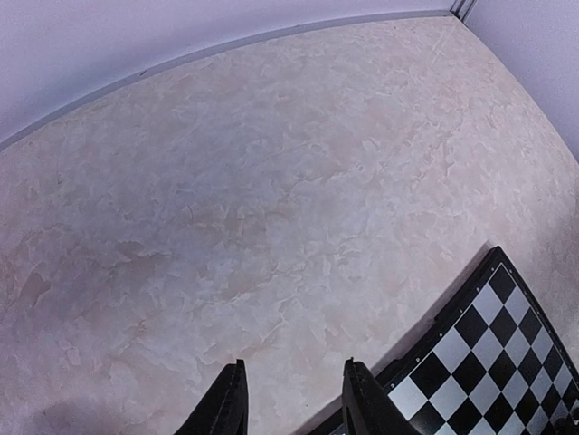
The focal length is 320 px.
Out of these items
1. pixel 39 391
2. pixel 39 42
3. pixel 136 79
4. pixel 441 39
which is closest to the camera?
pixel 39 391

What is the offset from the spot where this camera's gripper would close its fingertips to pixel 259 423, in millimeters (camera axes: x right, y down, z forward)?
(-27, 117, 129)

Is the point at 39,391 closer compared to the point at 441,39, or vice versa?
the point at 39,391

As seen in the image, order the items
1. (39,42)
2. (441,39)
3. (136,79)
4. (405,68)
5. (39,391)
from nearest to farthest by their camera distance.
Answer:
(39,391)
(39,42)
(136,79)
(405,68)
(441,39)

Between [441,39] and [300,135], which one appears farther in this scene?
[441,39]

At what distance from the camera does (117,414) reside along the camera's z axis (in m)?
0.21

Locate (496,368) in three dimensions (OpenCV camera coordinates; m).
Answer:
(0.201, 0.147, 0.243)

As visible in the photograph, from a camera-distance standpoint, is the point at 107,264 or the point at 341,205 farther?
the point at 341,205

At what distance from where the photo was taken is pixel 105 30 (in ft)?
0.93

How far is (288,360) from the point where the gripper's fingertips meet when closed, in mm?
166

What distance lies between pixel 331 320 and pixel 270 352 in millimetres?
58

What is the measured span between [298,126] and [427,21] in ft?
1.24

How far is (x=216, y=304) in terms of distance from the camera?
0.841ft

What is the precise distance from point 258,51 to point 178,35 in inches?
4.24

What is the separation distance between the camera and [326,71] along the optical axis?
14.65 inches

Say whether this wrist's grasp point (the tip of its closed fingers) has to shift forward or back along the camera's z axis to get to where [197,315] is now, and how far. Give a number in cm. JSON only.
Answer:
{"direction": "forward", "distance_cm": 15.6}

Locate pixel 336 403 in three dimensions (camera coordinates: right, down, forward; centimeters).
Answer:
(3.8, 15.6, 23.7)

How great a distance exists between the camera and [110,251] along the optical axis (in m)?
0.26

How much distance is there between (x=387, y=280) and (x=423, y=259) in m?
0.05

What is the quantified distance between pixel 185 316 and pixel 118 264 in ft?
0.26

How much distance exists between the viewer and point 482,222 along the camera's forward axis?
32.1 centimetres

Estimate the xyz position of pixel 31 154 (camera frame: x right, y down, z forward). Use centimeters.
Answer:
(-30.3, -7.4, 28.2)

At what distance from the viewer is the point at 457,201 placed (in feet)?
1.07

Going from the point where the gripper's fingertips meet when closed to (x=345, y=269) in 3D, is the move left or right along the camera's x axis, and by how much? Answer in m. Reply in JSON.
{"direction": "right", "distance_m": 0.047}

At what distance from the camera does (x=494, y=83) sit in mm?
429

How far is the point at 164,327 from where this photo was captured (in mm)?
243

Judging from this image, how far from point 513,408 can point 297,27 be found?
0.55 meters
